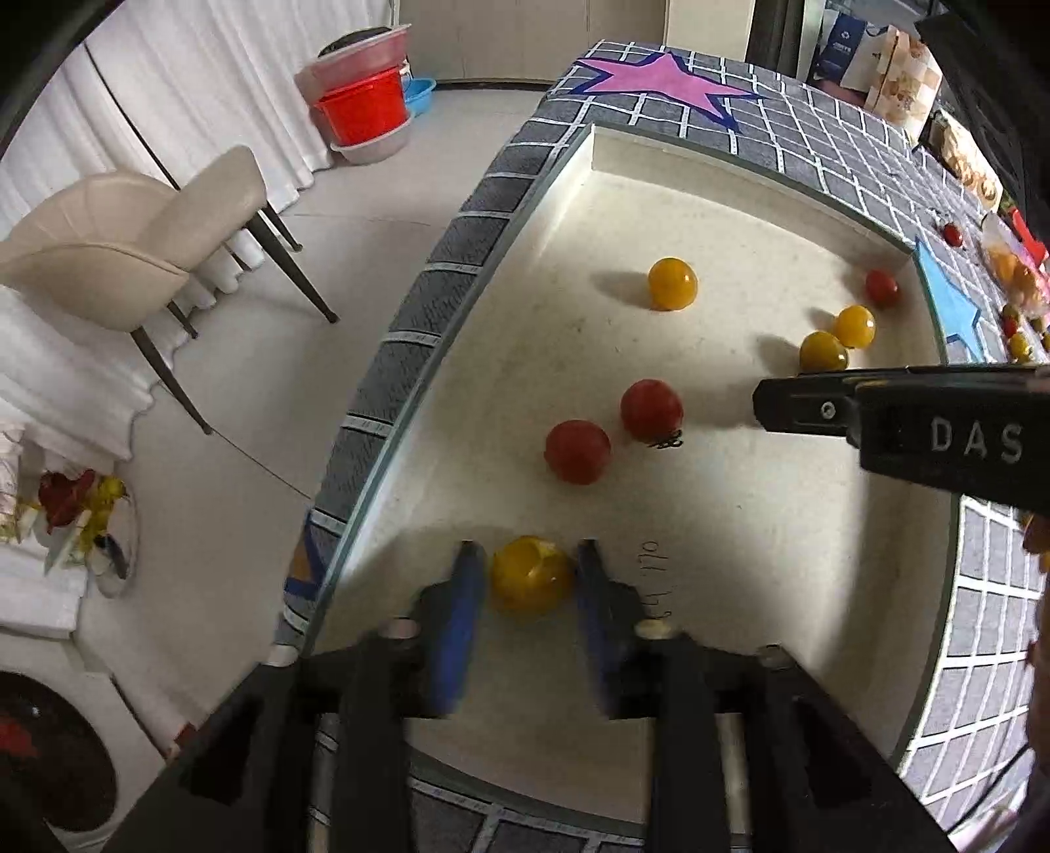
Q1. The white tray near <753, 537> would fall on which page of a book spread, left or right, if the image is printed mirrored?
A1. left

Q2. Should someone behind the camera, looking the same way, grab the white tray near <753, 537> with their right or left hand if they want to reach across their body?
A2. left

